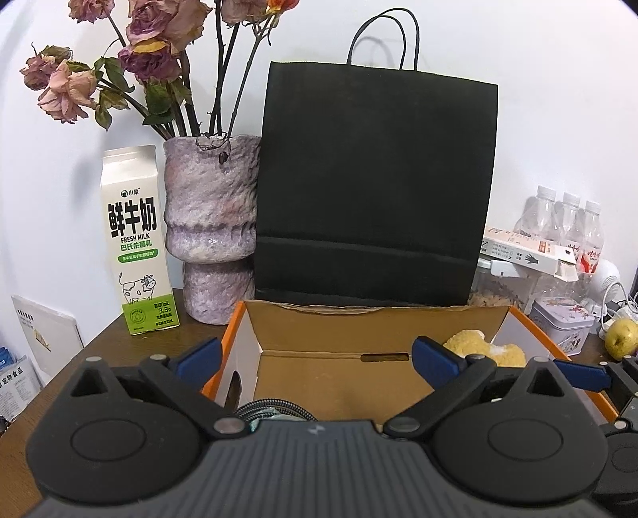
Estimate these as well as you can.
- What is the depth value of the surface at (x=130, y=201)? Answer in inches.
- 11.1in
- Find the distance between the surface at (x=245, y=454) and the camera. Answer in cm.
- 4.9cm
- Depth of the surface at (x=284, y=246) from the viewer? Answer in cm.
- 32.7cm
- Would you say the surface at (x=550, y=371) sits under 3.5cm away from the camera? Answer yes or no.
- No
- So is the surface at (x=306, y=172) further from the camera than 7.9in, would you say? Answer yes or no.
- Yes
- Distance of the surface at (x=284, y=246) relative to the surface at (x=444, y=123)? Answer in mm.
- 218mm
